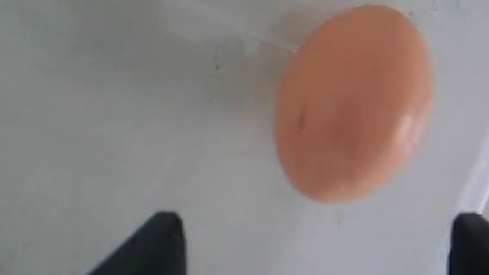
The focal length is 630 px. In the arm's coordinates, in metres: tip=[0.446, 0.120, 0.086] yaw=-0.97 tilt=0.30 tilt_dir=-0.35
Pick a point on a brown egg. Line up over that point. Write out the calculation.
Brown egg: pixel (356, 93)
Spot straight below the gripper: (254, 139)
Offset right in the picture ≈ 0.019 m
Offset up in the picture ≈ 0.022 m
Picture right, in the arm's axes = (cos(yaw), sin(yaw)) = (cos(-0.97), sin(-0.97)) = (0.565, -0.825)
Picture up, in the arm's axes = (-sin(yaw), cos(yaw)) = (0.825, 0.565)
Move = offset right × picture right + offset up × picture up = 0.019 × (0.565, -0.825) + 0.022 × (0.825, 0.565) = (0.029, -0.003) m
Target = tip + move = (0.446, 0.120) + (0.029, -0.003) = (0.475, 0.117) m
Distance to move = √(0.029² + (-0.003)²) = 0.029 m
Lined up already (within 0.02 m)? 0.029 ≥ 0.02, so no
